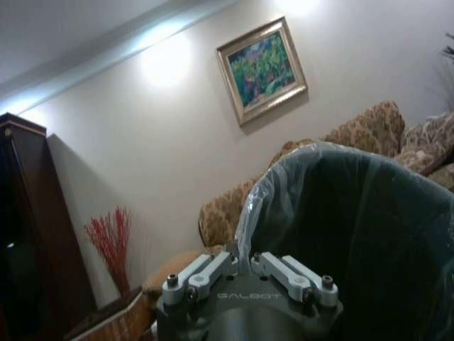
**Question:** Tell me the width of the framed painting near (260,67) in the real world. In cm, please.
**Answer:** Close to 79.2 centimeters.

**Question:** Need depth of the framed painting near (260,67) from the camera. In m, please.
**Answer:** It's 2.435 meters away.

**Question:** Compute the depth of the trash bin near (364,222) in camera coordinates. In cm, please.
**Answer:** About 27.5 centimeters.

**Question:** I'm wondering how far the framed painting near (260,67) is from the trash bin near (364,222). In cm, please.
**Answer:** They're about 233.7 centimeters apart.

